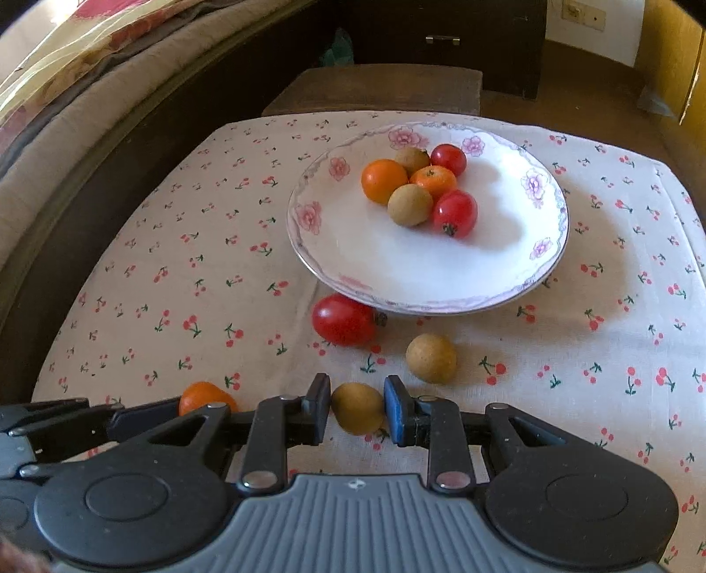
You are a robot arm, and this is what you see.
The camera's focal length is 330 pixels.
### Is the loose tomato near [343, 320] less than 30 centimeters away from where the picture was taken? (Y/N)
Y

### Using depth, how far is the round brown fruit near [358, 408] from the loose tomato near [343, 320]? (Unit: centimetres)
5.7 centimeters

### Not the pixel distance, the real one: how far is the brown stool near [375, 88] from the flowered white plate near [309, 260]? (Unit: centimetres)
30.7 centimeters

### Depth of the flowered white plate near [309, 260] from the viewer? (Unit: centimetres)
18.1 centimeters

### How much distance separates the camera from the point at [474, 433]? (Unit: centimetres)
8.6 centimeters

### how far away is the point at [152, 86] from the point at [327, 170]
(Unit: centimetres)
30.9 centimeters

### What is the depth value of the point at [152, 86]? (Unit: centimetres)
29.1 centimeters

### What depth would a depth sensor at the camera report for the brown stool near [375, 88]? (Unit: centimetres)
35.1 centimeters

